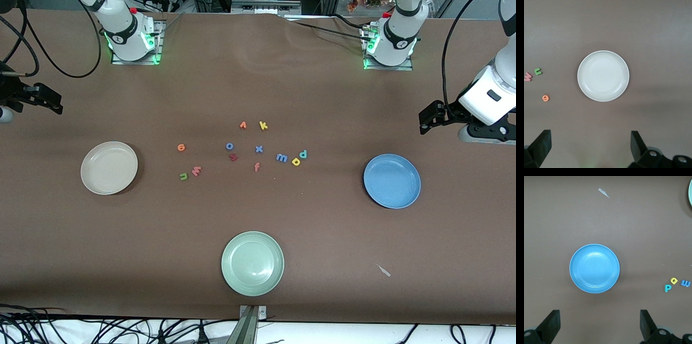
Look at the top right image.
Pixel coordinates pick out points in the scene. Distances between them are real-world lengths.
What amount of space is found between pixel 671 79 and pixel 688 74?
0.067 m

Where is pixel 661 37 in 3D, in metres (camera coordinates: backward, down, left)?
(-0.527, -0.176, -0.202)

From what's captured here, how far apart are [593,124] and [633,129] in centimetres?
17.4

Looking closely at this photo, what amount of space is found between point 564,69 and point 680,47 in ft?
1.524

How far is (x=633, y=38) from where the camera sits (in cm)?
52.1

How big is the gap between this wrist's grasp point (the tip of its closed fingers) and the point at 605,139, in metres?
0.474

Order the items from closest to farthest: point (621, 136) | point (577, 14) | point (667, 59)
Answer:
point (577, 14), point (667, 59), point (621, 136)

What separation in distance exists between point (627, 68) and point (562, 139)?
422 millimetres

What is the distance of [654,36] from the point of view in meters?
0.524

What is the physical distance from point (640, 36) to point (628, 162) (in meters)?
0.558

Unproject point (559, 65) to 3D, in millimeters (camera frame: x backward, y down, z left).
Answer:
(-526, -73, 190)

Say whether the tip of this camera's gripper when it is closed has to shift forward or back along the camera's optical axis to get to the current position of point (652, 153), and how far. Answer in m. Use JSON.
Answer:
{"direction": "back", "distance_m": 0.058}

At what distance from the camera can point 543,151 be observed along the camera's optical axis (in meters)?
0.127

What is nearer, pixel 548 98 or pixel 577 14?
pixel 577 14

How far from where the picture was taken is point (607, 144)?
60.4cm

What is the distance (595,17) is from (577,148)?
555mm

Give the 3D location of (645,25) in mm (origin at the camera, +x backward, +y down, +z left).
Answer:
(-515, -221, -141)

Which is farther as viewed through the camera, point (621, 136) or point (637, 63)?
point (621, 136)

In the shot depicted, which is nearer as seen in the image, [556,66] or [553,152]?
[556,66]

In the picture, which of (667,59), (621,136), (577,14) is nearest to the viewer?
(577,14)

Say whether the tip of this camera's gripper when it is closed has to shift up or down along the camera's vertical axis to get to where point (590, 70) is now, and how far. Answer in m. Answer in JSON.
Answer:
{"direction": "up", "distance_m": 0.115}

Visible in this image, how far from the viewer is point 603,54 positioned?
51.5 cm

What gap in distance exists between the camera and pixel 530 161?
0.314ft

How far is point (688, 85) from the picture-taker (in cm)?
56.9

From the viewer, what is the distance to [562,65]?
20.73 inches

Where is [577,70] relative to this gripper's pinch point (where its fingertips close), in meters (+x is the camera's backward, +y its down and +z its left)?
(-0.371, -0.115, 0.103)
